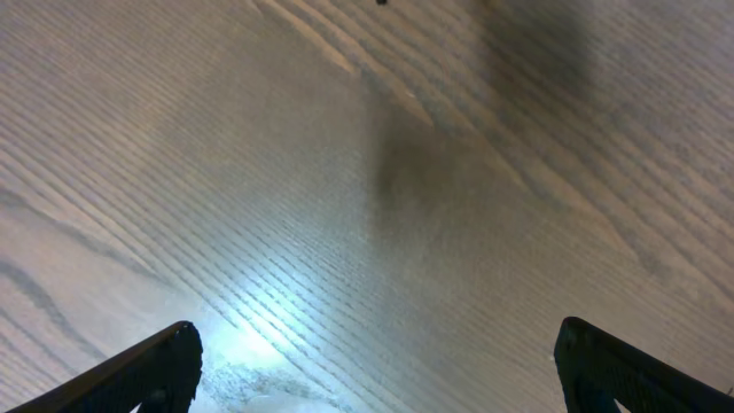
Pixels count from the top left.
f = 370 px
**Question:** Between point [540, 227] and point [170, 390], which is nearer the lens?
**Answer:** point [170, 390]

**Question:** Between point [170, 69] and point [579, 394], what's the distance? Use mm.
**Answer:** 275mm

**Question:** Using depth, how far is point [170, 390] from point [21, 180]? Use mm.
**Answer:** 252mm

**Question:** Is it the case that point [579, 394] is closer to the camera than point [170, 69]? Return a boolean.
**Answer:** true

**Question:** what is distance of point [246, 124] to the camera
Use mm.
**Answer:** 243mm

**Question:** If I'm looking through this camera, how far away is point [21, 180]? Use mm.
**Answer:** 244mm

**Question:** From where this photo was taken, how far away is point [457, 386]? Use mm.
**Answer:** 240mm

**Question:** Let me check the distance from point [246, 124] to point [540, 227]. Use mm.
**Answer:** 203mm

